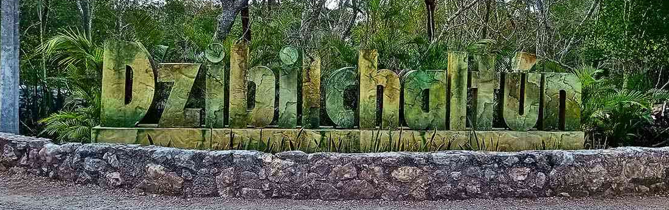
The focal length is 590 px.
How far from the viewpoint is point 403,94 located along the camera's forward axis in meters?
5.53

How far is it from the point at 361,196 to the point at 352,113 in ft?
3.71

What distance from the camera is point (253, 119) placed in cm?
538

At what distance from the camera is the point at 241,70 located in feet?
17.5

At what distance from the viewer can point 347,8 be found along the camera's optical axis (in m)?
13.3

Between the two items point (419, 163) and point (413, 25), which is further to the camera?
point (413, 25)

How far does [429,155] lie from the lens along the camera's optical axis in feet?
14.9

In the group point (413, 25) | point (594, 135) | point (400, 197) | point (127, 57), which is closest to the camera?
point (400, 197)

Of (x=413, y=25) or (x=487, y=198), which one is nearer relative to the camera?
(x=487, y=198)

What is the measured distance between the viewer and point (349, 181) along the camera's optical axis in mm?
4496

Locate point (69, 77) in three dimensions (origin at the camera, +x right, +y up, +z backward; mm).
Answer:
(-2807, 289, -6373)

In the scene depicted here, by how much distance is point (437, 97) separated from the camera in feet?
17.8

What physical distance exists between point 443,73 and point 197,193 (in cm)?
242

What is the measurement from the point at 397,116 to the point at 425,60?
996mm

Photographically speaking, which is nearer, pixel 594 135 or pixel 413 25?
pixel 594 135

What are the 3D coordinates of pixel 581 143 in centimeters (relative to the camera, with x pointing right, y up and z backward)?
(231, -36, -548)

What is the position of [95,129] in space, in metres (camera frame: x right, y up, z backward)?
(-2.08, -0.21, -5.23)

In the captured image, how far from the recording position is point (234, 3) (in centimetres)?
828

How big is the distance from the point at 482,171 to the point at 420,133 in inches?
36.0

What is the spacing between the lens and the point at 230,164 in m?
4.50

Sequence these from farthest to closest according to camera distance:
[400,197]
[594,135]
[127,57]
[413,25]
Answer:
[413,25] → [594,135] → [127,57] → [400,197]

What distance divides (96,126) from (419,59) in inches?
126

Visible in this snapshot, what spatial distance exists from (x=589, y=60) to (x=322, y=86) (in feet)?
20.3
